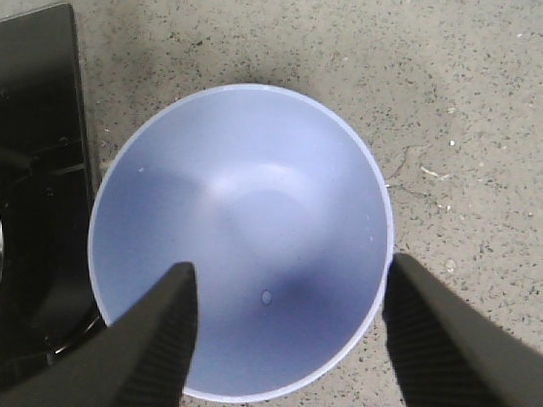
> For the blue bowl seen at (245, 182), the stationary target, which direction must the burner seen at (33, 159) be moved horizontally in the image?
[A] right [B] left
A
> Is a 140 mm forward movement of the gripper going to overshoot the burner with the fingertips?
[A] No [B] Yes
A
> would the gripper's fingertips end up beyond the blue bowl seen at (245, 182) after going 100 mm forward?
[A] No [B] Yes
A
